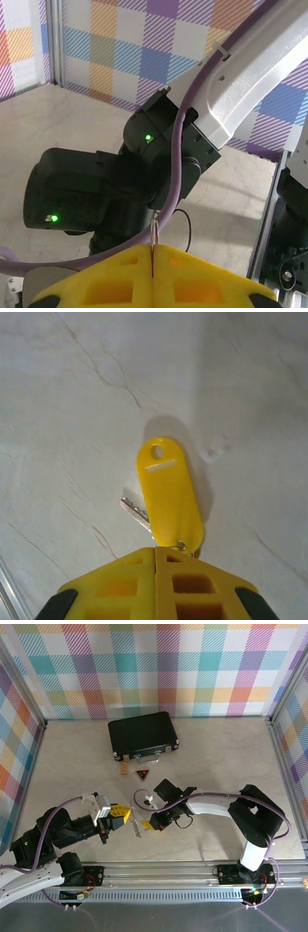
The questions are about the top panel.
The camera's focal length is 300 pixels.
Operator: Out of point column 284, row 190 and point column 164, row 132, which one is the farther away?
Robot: point column 284, row 190
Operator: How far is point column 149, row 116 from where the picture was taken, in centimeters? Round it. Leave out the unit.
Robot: 27
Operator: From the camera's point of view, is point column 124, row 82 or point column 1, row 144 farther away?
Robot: point column 124, row 82
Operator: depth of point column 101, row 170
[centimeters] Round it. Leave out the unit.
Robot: 26
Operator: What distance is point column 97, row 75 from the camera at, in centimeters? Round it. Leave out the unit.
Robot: 95
